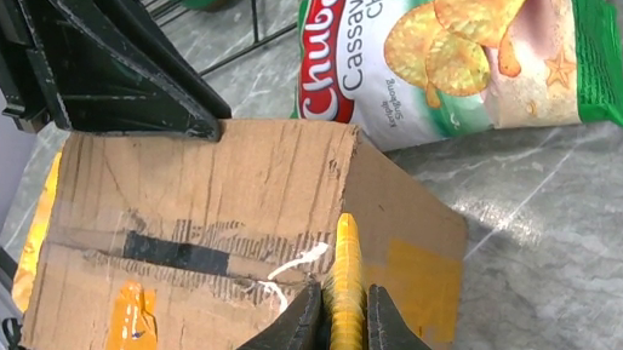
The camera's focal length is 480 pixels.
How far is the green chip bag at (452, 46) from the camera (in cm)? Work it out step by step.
Physical size ~ 22.4 cm
Edges: (302, 59), (617, 32)
Apparent size = sqrt((617 - 302)**2 + (59 - 32)**2) = 316 px
Distance = focal length * physical size / apparent size = 480 * 22.4 / 316 = 34.0 cm
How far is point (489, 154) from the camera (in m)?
0.371
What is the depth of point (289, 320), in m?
0.111
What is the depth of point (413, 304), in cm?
30.0
